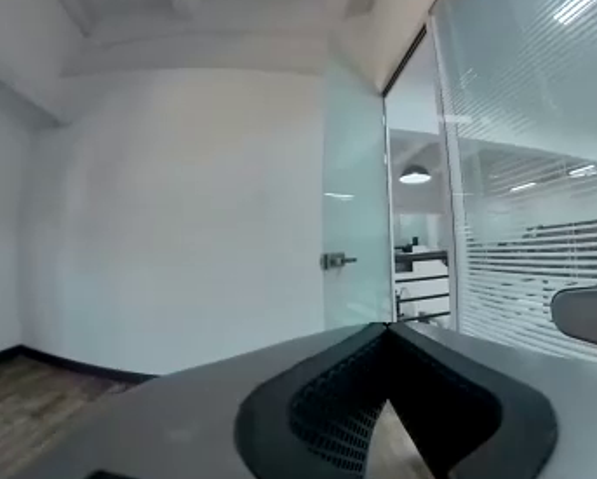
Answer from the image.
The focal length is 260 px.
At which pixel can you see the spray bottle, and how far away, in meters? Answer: Not in frame
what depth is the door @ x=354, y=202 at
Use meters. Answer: 1.44 m
